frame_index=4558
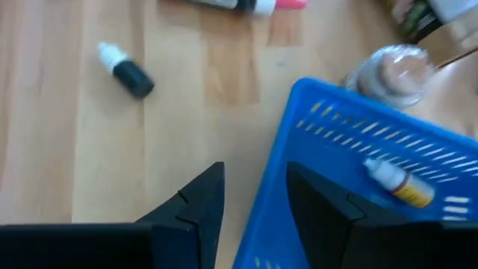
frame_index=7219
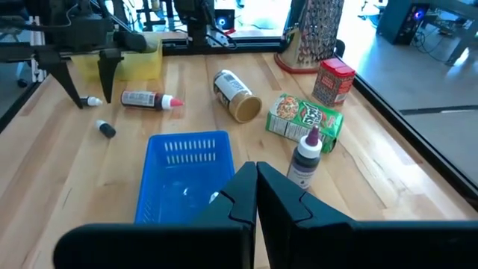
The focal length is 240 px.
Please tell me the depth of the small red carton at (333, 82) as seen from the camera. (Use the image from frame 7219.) 0.49 m
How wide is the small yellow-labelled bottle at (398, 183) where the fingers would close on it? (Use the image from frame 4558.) 0.02 m
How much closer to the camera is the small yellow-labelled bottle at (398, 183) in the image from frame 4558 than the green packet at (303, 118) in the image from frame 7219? 0.26 m
